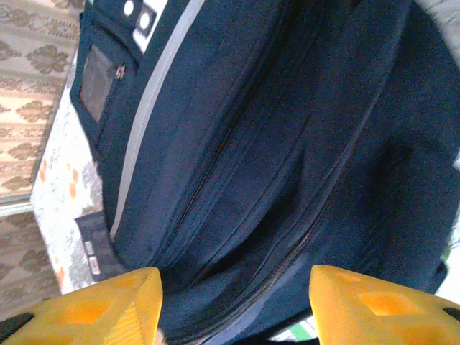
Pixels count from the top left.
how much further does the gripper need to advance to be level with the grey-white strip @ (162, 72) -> 5.0 in.
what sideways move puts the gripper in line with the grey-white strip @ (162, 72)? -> Left by 1.8 in.
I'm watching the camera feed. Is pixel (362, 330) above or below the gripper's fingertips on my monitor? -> Below.
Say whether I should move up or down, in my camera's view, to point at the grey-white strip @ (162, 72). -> Up.
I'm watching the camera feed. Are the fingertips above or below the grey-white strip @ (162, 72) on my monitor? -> Below.
